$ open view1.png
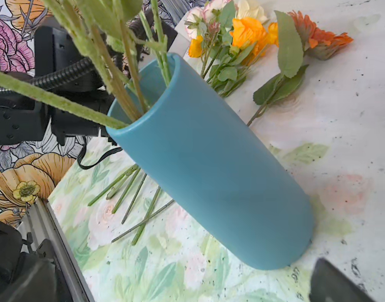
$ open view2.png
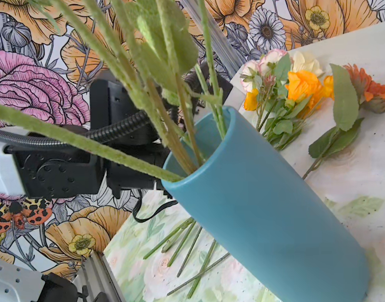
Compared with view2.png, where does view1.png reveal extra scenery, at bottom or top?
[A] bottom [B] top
A
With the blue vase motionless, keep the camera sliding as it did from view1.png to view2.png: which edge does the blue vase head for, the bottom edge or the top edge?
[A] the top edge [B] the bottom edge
B
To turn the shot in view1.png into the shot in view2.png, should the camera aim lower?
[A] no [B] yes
A
